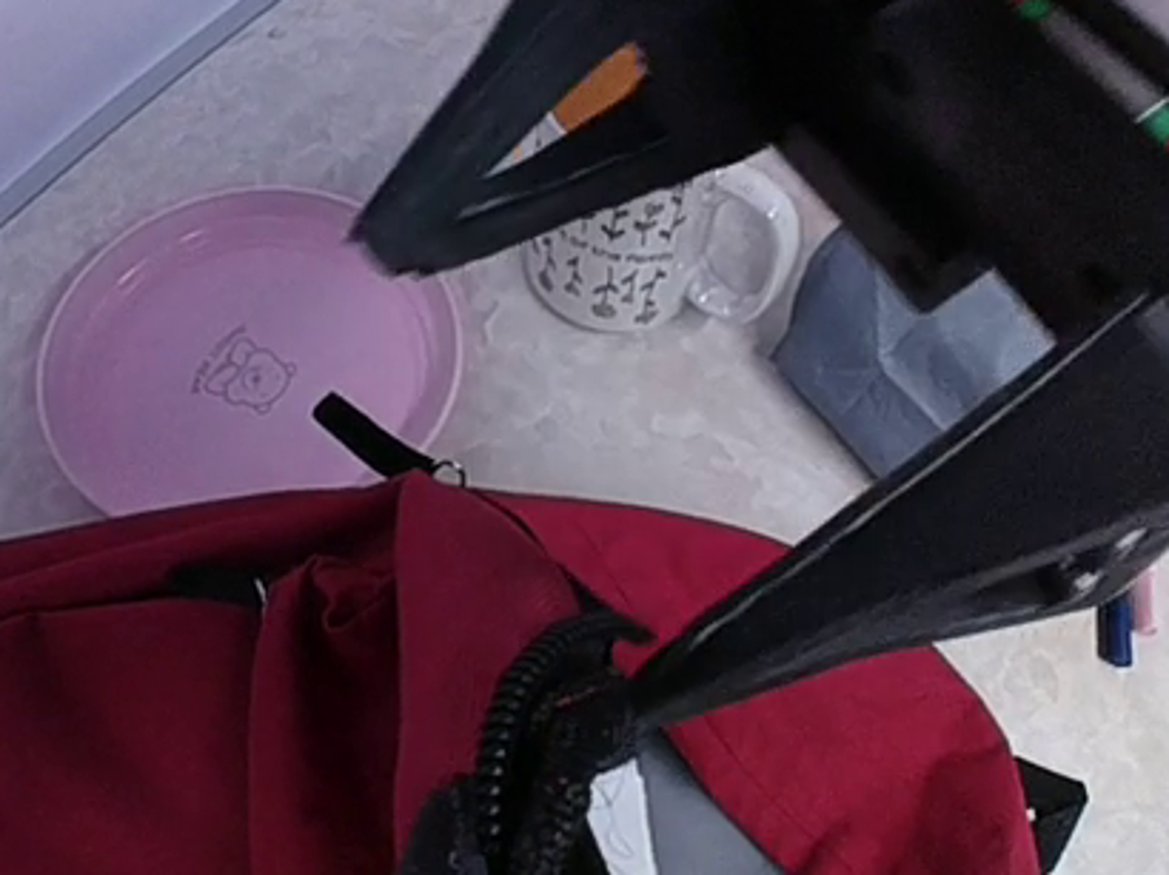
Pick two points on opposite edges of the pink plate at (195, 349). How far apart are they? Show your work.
True size ≈ 20.3 cm
Opposite edges: (37, 371), (455, 316)
Size in pixels = √((455 − 37)² + (371 − 316)²) = 422 px
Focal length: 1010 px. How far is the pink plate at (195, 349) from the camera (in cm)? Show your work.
Depth = focal length × true size / size in pixels = 1010 × 20.3 / 422 = 48.6 cm
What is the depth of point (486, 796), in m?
0.086
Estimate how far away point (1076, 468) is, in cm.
9.1
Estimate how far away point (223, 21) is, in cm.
64.9
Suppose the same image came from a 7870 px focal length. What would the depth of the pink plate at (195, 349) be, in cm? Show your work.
Depth = focal length × true size / size in pixels = 7870 × 20.3 / 422 = 378.6 cm
